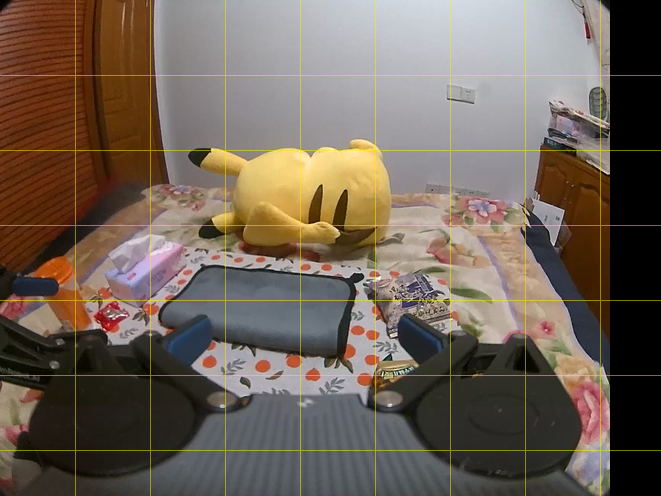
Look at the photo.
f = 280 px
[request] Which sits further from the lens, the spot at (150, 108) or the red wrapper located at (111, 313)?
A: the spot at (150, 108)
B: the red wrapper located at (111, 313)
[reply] A
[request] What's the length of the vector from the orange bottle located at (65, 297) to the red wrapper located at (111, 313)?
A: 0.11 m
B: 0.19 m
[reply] A
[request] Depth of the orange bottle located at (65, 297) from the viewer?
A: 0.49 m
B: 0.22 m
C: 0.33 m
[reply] C
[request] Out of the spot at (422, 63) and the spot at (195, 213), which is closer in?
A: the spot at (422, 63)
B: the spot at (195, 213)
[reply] B
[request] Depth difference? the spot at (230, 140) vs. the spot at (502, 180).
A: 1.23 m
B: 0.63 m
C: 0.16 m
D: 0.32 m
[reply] D
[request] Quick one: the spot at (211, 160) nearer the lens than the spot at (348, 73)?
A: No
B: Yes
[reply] B
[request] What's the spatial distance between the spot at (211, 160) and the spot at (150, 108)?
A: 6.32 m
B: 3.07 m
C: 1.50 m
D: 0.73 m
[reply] C
